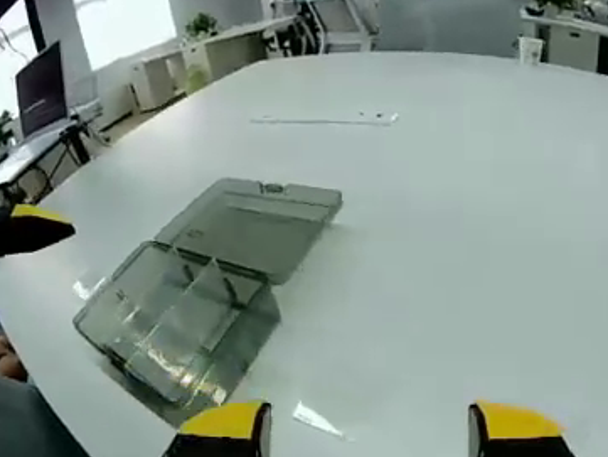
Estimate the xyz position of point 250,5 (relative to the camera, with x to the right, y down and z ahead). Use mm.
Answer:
(-1084, -3902, 5355)

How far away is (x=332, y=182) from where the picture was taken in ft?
1.420

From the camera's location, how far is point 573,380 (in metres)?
0.171

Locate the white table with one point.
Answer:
(514,208)

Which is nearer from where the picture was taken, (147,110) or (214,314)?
(214,314)

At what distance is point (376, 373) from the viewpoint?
224mm

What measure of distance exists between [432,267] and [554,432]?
226 mm

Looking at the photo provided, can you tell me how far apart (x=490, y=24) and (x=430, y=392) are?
1.216m

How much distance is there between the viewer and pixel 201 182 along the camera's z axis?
1.704 feet

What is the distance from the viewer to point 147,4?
160.26 inches

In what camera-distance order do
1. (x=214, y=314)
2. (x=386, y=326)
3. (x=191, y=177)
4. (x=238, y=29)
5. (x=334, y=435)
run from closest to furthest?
(x=334, y=435) < (x=386, y=326) < (x=214, y=314) < (x=191, y=177) < (x=238, y=29)

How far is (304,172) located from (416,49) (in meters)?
0.883

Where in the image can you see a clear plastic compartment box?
(181,312)

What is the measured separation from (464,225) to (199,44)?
4.114 meters

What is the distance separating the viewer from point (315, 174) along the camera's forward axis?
459 millimetres

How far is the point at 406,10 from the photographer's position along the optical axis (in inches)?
40.07

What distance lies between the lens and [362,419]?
20.0cm

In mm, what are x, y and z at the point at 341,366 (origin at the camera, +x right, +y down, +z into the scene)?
(24, 97, 235)
